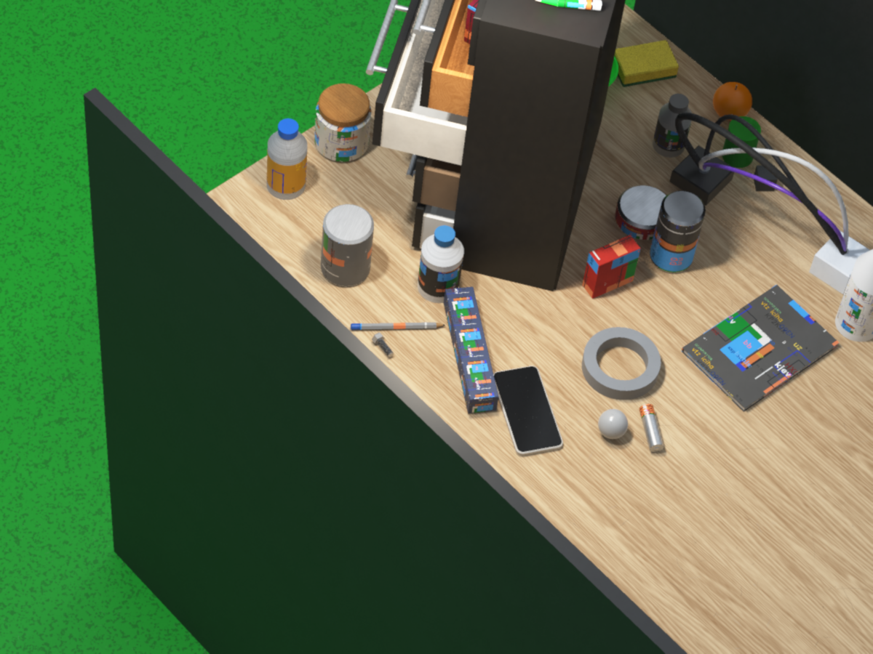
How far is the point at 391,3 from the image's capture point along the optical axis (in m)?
3.521

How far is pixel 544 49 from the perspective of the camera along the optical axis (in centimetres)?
317.1

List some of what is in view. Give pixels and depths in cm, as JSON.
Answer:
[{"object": "ball", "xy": [612, 424], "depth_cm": 339.9}, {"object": "box", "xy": [611, 267], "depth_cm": 353.0}]

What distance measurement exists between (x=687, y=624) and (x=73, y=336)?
1.657 m

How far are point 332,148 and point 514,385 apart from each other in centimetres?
49.0

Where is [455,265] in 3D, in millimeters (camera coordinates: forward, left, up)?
(3484, -27, 89)

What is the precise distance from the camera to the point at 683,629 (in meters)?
3.259

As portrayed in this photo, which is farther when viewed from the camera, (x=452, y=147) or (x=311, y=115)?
(x=311, y=115)

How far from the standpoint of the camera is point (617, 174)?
146.39 inches

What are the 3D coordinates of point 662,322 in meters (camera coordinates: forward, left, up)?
(3.559, -0.334, 0.007)

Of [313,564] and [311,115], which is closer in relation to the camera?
[313,564]

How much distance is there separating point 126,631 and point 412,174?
3.469 feet

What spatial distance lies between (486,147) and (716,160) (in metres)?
0.507

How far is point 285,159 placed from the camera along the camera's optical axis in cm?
356.3

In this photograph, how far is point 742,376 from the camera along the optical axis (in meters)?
3.500

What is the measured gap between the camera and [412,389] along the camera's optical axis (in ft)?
11.338

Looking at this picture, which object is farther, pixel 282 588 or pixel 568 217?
pixel 282 588

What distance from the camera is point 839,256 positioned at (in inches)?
141.62
